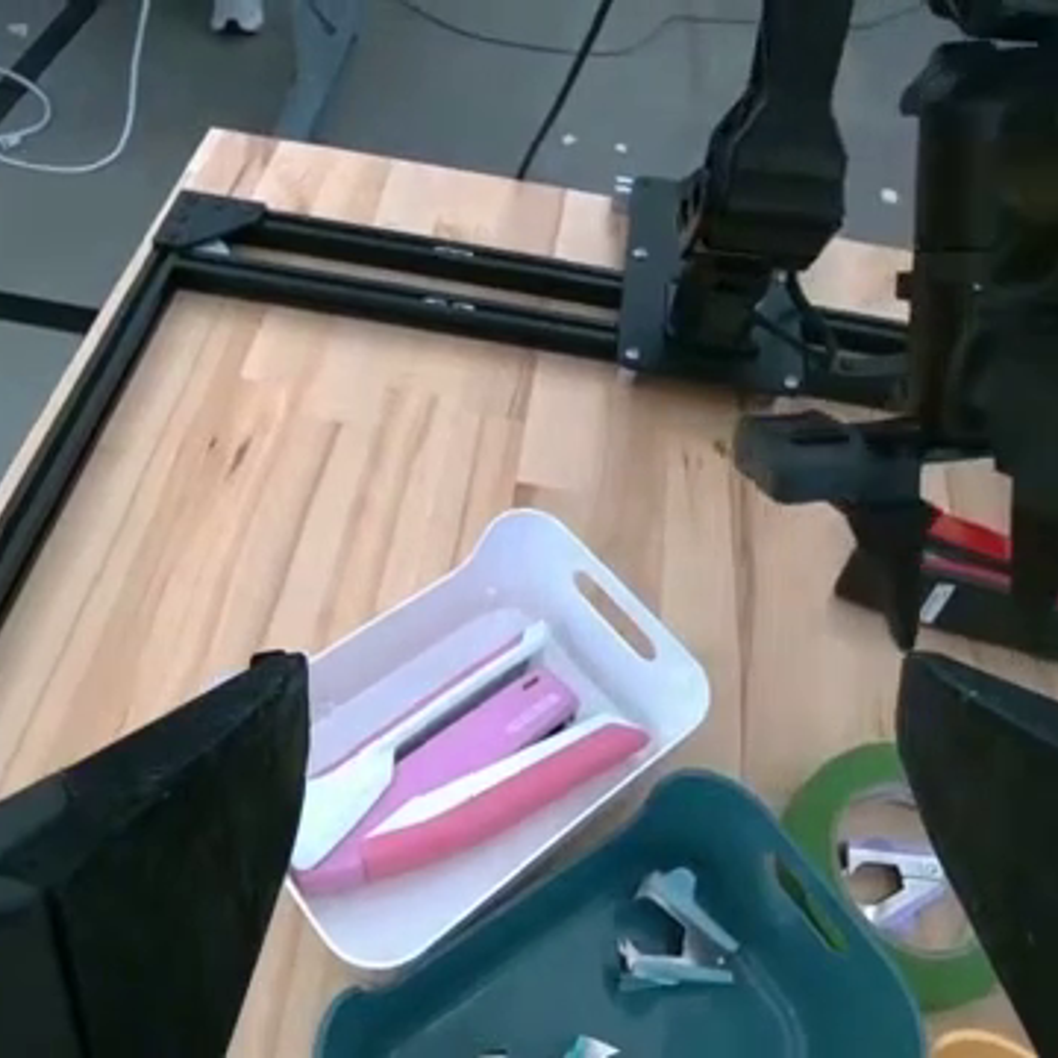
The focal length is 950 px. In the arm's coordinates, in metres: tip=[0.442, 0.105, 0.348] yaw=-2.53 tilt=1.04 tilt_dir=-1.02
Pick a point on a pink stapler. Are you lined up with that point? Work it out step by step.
Pink stapler: pixel (474, 780)
Spot straight below the gripper: below the image
Offset right in the image ≈ -0.007 m
Offset up in the image ≈ 0.135 m
Image right, in the arm's axes = (cos(yaw), sin(yaw)) = (cos(-2.53), sin(-2.53)) = (-0.819, -0.574)
Image up, in the arm's axes = (-sin(yaw), cos(yaw)) = (0.574, -0.819)
Move = offset right · image right + offset up · image up = -0.007 · (-0.819, -0.574) + 0.135 · (0.574, -0.819) = (0.083, -0.107) m
Target = tip + move = (0.442, 0.105) + (0.083, -0.107) = (0.525, -0.002) m
Length of the move = √(0.083² + (-0.107)²) = 0.135 m
Lined up (within 0.02 m)? 0.135 ≥ 0.02, so no
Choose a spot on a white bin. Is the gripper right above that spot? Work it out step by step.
White bin: pixel (506, 733)
Spot straight below the gripper: below the image
Offset right in the image ≈ 0.008 m
Offset up in the image ≈ 0.159 m
Image right, in the arm's axes = (cos(yaw), sin(yaw)) = (cos(-2.53), sin(-2.53)) = (-0.819, -0.574)
Image up, in the arm's axes = (-sin(yaw), cos(yaw)) = (0.574, -0.819)
Move = offset right · image right + offset up · image up = 0.008 · (-0.819, -0.574) + 0.159 · (0.574, -0.819) = (0.085, -0.135) m
Target = tip + move = (0.442, 0.105) + (0.085, -0.135) = (0.527, -0.030) m
Length of the move = √(0.085² + (-0.135)²) = 0.160 m
Lined up (within 0.02 m)? 0.160 ≥ 0.02, so no
